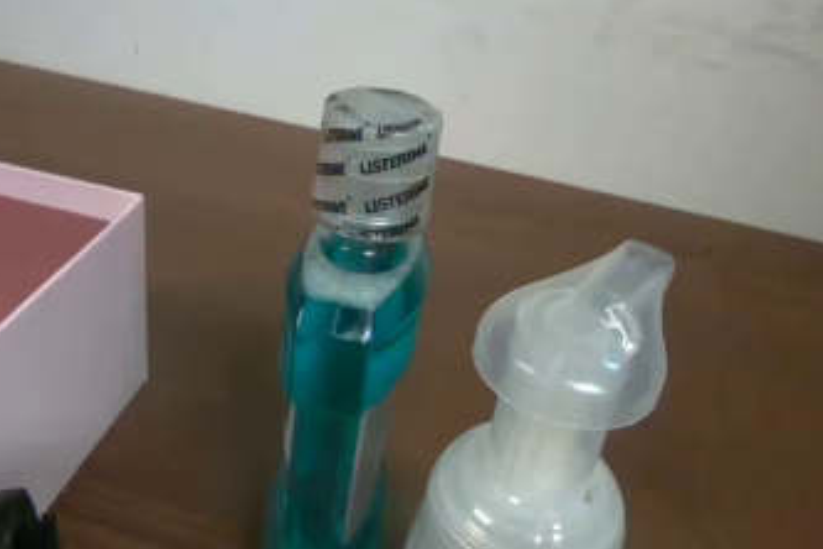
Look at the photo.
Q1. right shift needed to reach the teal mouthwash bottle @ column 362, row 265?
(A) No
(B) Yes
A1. (A)

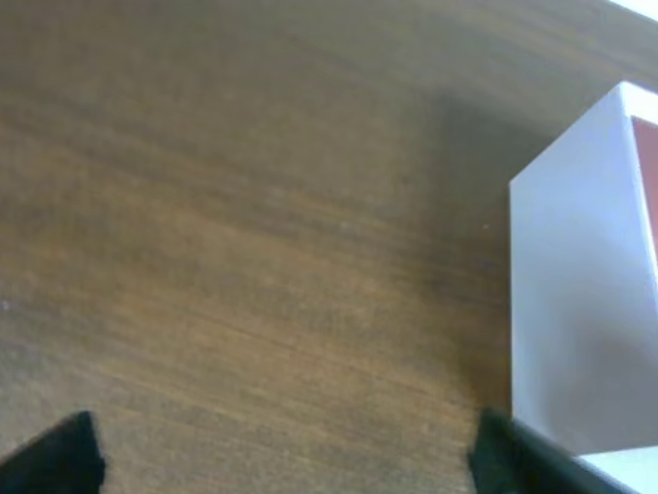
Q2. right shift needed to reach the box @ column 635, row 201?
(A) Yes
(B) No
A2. (A)

